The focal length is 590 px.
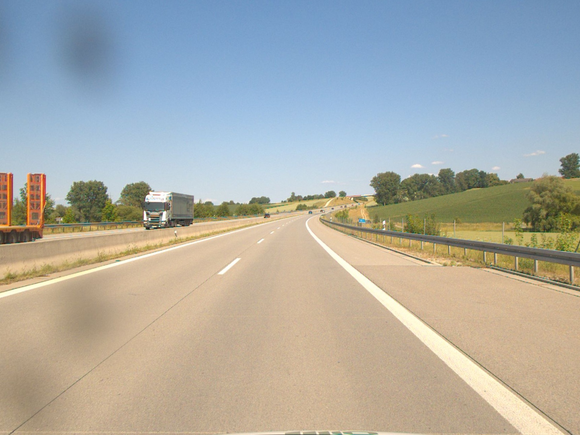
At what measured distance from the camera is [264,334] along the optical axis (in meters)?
7.71

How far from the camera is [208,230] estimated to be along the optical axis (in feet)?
155

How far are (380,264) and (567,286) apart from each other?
689cm

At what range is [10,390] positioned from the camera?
5.18 m

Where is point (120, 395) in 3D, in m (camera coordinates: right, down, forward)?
(-1.45, 1.45, 5.05)

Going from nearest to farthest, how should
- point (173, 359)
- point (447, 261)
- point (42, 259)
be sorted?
point (173, 359), point (42, 259), point (447, 261)

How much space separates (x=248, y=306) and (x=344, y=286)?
3.71 metres

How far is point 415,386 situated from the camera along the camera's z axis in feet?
17.7

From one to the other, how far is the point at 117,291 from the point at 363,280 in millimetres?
5983

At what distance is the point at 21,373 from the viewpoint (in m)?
5.74

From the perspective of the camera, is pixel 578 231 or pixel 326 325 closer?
pixel 326 325

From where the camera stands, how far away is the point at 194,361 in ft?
20.5

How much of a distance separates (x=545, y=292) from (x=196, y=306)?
732cm

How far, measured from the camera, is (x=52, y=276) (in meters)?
15.2

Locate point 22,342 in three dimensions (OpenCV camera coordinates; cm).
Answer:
(-327, 145, 721)

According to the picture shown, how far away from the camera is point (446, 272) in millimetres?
16797

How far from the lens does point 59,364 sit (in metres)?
6.13

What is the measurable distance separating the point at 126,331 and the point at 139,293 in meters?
3.91

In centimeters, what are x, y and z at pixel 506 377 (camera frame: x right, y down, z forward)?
(212, 149, 570)

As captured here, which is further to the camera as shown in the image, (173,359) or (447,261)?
(447,261)

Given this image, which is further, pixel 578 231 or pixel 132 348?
pixel 578 231

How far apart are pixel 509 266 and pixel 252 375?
47.1 feet

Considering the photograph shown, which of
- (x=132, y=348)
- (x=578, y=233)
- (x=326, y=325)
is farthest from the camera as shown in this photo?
(x=578, y=233)
